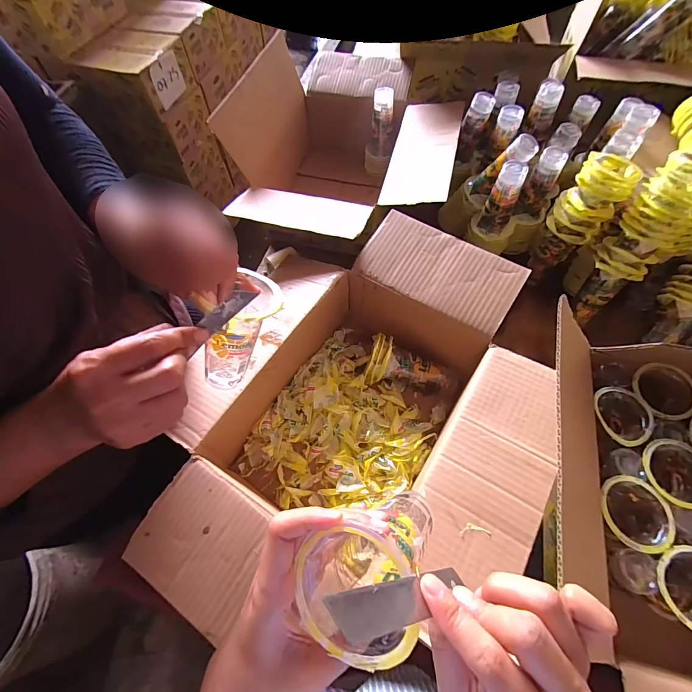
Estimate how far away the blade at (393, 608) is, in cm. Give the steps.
Opposite edges: (332, 620), (463, 584)
Real size: about 6.3 cm
Size in pixels = sqrt((463 - 332)^2 + (620 - 584)^2) = 136 px
Focal length: about 350 px
Depth = focal length * real size / size in pixels = 350 * 6.3 / 136 = 16.2 cm
